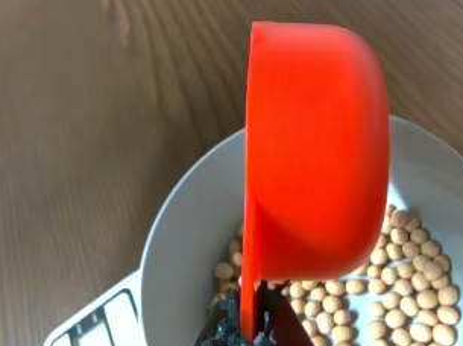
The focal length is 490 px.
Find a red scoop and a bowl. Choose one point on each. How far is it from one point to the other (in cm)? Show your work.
Red scoop: at (318, 116), depth: about 9.6 cm
Bowl: at (439, 187), depth: about 17.1 cm
Difference across the image: about 5.8 cm
Depth difference = 17.1 - 9.6 = 7.5 cm
Straight-line distance = sqrt(difference across the image^2 + depth difference^2) = sqrt(5.8^2 + 7.5^2) = 9.5 cm
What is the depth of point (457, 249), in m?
0.17
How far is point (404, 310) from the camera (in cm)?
17.7
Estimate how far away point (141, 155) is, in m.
0.32
